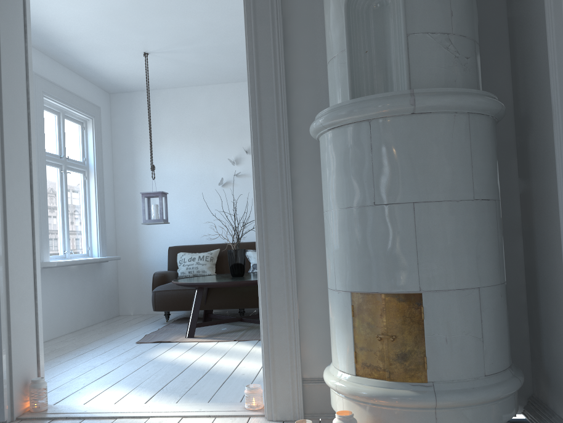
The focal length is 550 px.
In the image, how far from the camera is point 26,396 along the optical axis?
112 inches

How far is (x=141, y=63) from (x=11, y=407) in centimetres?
408

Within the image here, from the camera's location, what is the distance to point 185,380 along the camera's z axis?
3.36 metres

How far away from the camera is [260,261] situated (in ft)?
8.46

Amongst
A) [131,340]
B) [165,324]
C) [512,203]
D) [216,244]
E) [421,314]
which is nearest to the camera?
[421,314]

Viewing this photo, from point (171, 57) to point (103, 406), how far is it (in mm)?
3925

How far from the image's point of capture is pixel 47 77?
17.9 ft

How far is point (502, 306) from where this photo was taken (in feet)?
6.67

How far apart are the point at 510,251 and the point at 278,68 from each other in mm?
1371

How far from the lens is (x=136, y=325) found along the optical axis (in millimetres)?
5876

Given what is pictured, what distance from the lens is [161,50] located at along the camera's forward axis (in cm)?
554

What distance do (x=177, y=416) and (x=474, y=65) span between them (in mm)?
2065

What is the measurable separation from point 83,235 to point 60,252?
56cm

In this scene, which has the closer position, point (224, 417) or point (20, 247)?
point (224, 417)

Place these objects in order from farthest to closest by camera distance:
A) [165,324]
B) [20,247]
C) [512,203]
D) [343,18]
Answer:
1. [165,324]
2. [20,247]
3. [512,203]
4. [343,18]

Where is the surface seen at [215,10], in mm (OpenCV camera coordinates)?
(-562, -1705, 4658)

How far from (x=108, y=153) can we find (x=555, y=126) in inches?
229

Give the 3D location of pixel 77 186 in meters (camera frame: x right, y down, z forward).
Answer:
(-2.29, -0.28, 6.11)

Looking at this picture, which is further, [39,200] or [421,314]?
[39,200]

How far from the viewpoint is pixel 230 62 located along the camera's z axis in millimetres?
6027

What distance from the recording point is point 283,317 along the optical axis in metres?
2.55

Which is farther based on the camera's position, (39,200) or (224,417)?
(39,200)

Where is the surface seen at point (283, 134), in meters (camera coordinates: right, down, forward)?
(0.01, -0.36, 2.59)
